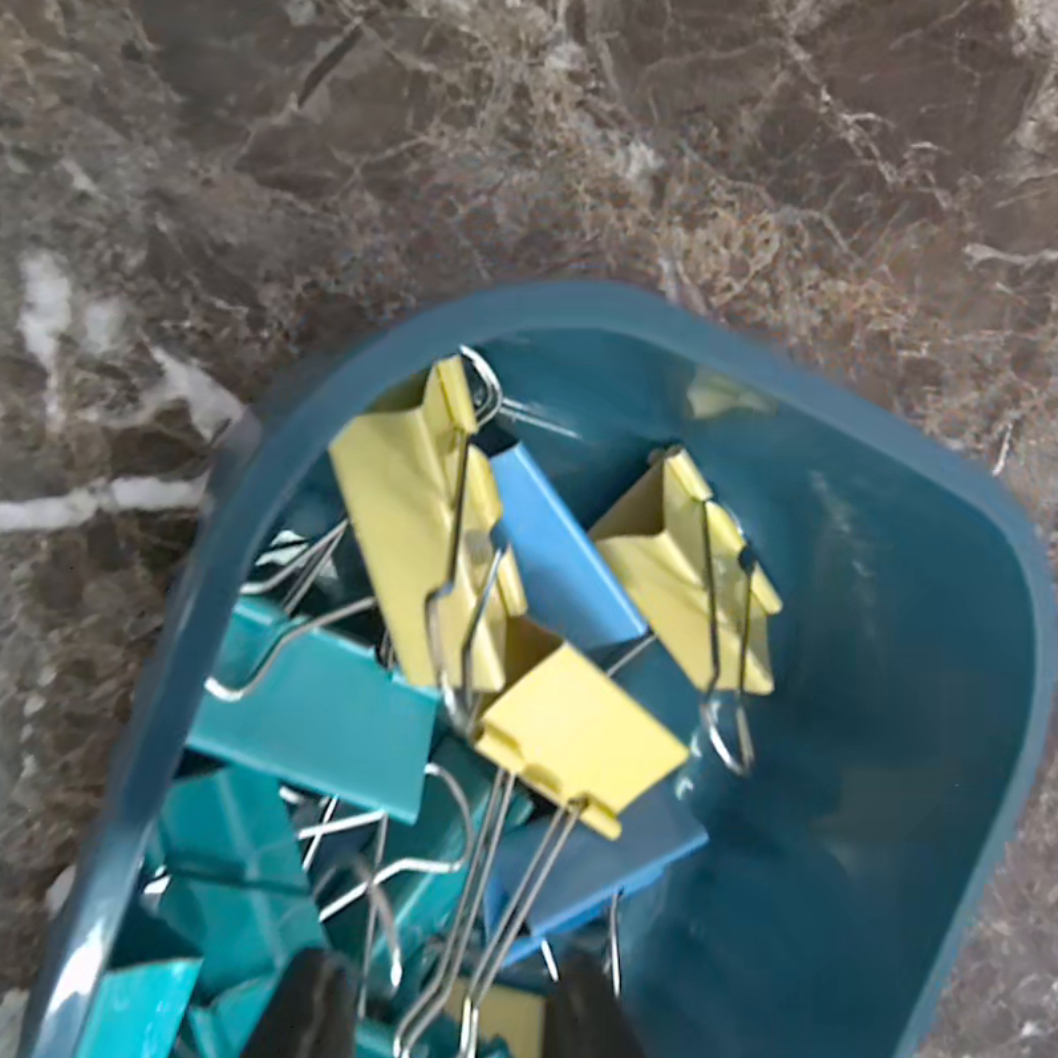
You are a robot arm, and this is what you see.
**Question:** Is the yellow clip at (664,538) sitting left or right of the teal clip at (309,714) in the photo?
A) right
B) left
**Answer:** A) right

**Question:** Does the yellow clip at (664,538) have a width smaller than 55 mm?
A) Yes
B) No
**Answer:** A) Yes

**Question:** Which direction on screen, down or up, brings the yellow clip at (664,538) to the teal clip at (309,714)?
A) up
B) down
**Answer:** B) down

